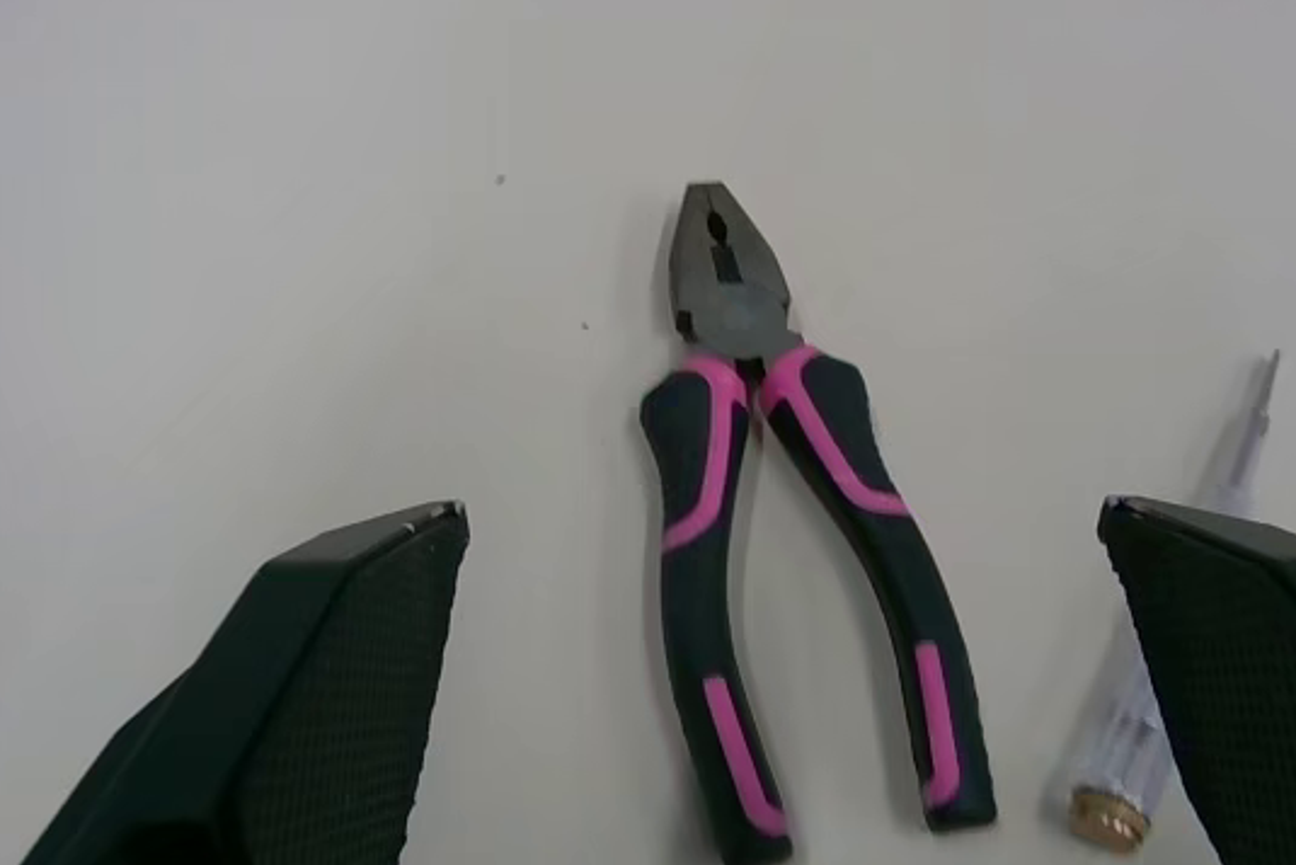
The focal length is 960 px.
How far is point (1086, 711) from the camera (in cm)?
18.5
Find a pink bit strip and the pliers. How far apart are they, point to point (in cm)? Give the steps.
Pink bit strip: pixel (783, 379), depth ≈ 20.6 cm
Pliers: pixel (730, 294), depth ≈ 22.4 cm
Gap across the image ≈ 2.4 cm
Depth gap = 22.4 - 20.6 = 1.8 cm
Straight-line distance = sqrt(gap across the image^2 + depth gap^2) = sqrt(2.4^2 + 1.8^2) = 3.0 cm
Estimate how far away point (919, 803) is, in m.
0.18
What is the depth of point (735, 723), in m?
0.17
